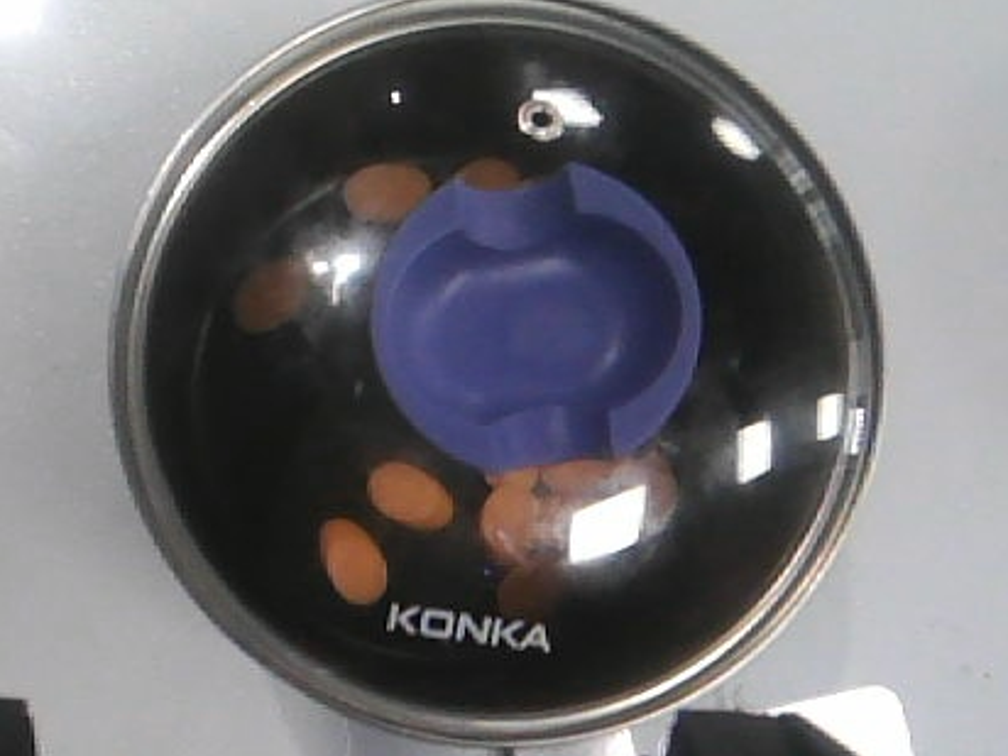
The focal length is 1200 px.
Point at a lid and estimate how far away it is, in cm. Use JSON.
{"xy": [497, 343], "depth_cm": 22.2}
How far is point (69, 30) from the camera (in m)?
0.359
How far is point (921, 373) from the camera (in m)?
0.365
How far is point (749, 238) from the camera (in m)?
0.267
